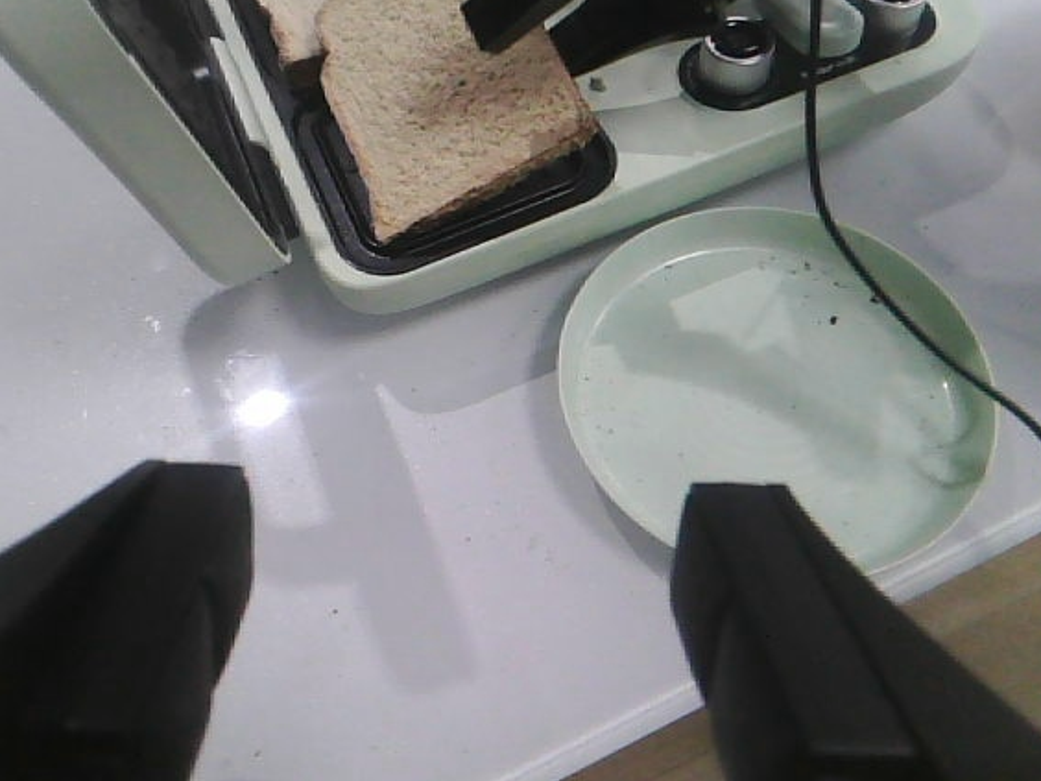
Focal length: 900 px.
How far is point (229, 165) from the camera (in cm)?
35.4
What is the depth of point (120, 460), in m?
0.42
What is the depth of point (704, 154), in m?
0.42
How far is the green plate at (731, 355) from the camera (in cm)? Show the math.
True size ≈ 17.9 cm
Edge pixels: (615, 253), (902, 558)
Size in pixels = √((902 - 615)² + (558 - 253)²) = 419 px
Distance = focal length × true size / size in pixels = 900 × 17.9 / 419 = 38.4 cm
